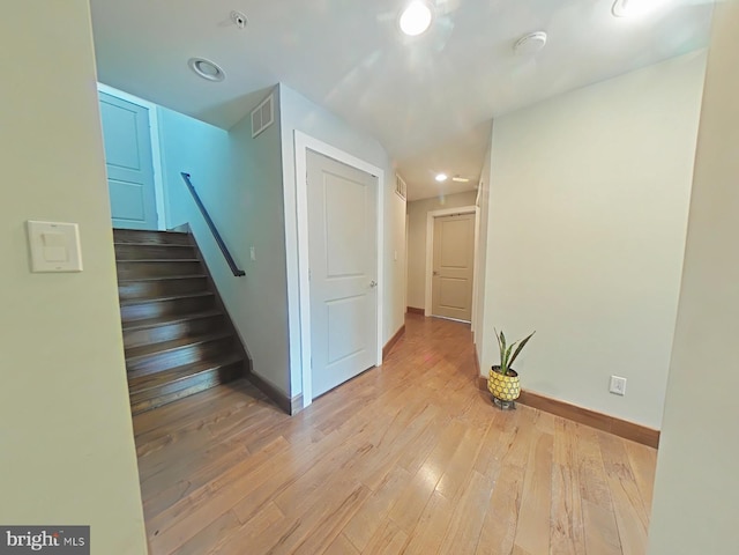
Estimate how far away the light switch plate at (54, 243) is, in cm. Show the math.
Edge pixels: (28, 245), (80, 245)
Physical size ~ 12.8 cm
Size in the image = 80 - 28 = 52 px
Focal length ~ 250 px
Depth = focal length * physical size / size in the image = 250 * 12.8 / 52 = 61.5 cm
